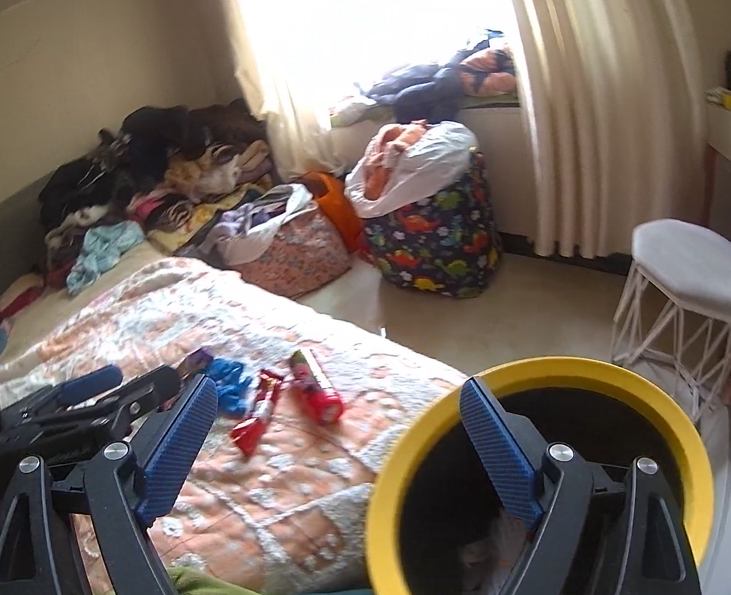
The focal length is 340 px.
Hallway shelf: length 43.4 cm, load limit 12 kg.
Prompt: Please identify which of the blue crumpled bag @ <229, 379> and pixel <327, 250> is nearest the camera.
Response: The blue crumpled bag @ <229, 379>.

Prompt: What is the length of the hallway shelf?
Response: 43.4 cm

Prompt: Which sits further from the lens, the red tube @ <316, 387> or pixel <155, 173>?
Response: Pixel <155, 173>.

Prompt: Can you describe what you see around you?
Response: I'm in a bright bedroom, above a bed with a patterned cover and a few small colourful items lying on it. Piles of clothes and stuffed bags are gathered towards the back, near a curtained window. My gripper is in the foreground, with a yellow-rimmed bin below it and a stool off to the right.

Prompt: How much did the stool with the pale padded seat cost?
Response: I can't tell the stool's price from a photo.

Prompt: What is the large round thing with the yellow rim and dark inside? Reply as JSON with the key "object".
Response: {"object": "bin"}

